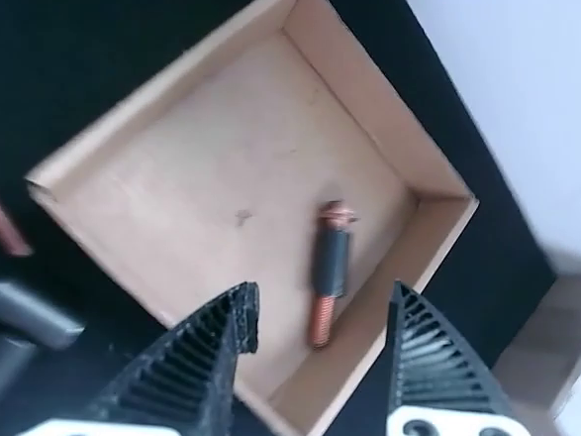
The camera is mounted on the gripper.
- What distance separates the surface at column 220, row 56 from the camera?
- 8.2 in
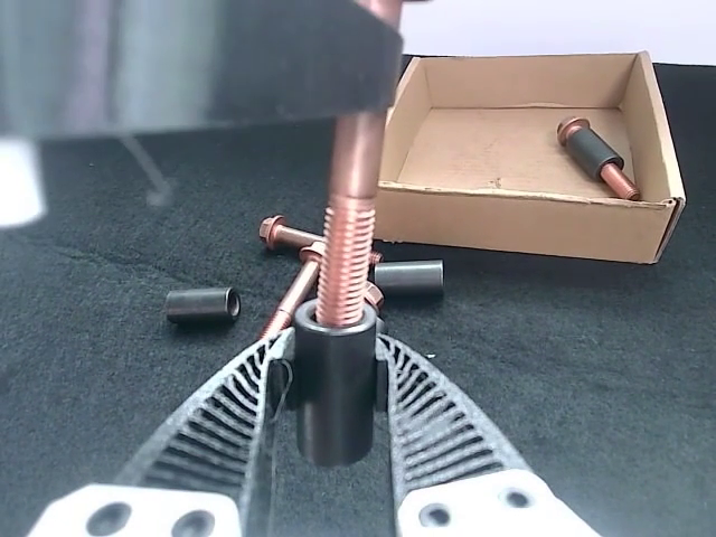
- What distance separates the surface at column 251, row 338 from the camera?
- 10.4 in
